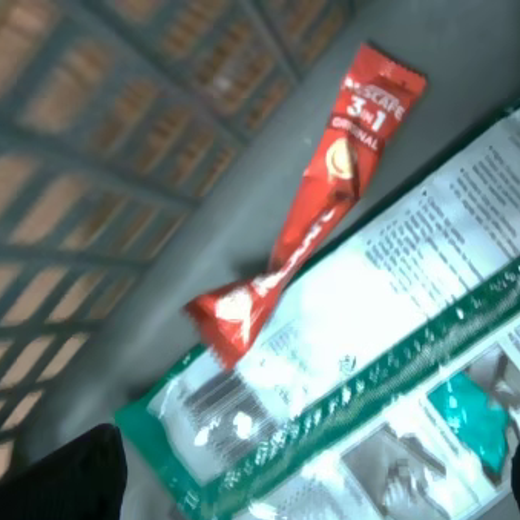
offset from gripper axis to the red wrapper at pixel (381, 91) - 3cm to the right, 5cm up
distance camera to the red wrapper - 22cm
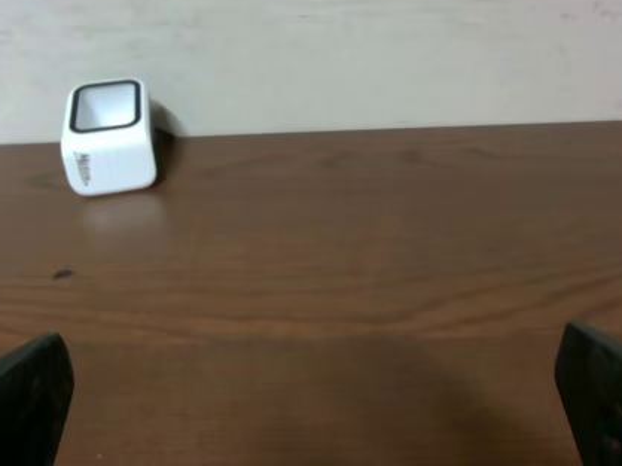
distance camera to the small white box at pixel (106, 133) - 47cm
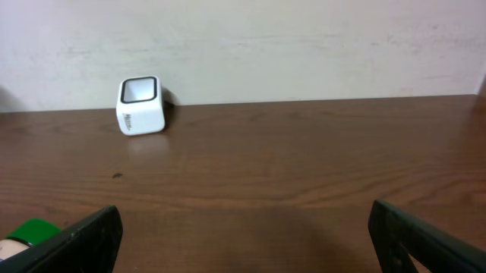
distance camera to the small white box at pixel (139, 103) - 47cm
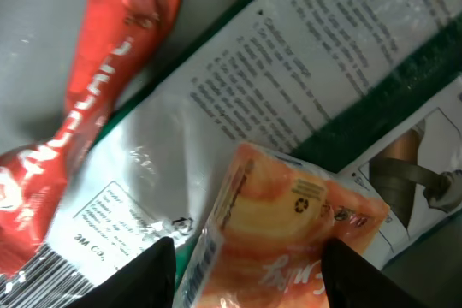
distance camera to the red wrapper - 8cm
